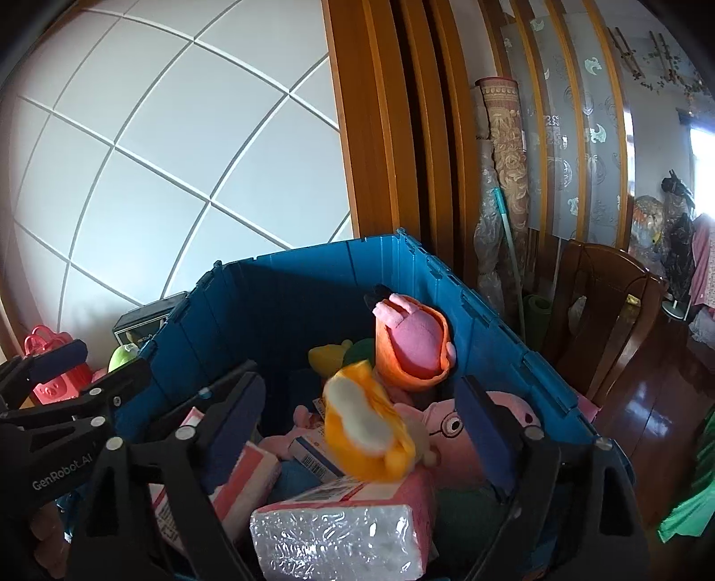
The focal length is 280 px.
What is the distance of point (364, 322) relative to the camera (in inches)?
24.41

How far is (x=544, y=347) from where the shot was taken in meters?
1.010

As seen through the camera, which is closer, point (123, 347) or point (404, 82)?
point (123, 347)

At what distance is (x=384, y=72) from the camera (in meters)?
0.598

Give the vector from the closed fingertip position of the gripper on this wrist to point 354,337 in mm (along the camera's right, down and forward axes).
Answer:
(-9, 42, 502)

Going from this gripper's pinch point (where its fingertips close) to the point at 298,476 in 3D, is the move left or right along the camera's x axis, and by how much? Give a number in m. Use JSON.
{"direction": "left", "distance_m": 0.054}

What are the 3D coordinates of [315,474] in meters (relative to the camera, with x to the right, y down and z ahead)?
(-0.039, 0.157, 0.215)

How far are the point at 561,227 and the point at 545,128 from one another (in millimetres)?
486

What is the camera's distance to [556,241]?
1098 mm

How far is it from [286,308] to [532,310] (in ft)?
3.525

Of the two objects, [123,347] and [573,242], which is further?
[573,242]

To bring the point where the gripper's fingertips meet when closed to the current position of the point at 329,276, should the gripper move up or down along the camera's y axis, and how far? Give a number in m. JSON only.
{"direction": "up", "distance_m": 0.092}

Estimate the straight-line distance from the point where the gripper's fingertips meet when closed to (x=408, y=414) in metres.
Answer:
0.113

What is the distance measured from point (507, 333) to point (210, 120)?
35.47 inches

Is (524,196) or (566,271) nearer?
(566,271)

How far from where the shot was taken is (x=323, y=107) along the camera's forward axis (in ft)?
2.364

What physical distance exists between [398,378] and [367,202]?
0.636 metres

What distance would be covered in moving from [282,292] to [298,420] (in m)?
0.324

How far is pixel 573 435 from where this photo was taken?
123mm

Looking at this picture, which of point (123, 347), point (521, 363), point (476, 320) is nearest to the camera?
point (521, 363)

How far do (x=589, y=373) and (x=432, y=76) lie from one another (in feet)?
3.855

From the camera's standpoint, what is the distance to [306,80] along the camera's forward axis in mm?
658

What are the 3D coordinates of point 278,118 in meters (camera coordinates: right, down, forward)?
(-0.244, -0.572, 0.687)

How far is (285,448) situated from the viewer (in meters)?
0.240

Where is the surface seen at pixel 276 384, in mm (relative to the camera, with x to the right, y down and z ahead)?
(-189, 191, 609)

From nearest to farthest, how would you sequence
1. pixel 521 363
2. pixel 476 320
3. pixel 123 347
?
pixel 521 363
pixel 476 320
pixel 123 347

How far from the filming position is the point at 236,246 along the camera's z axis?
2.638ft
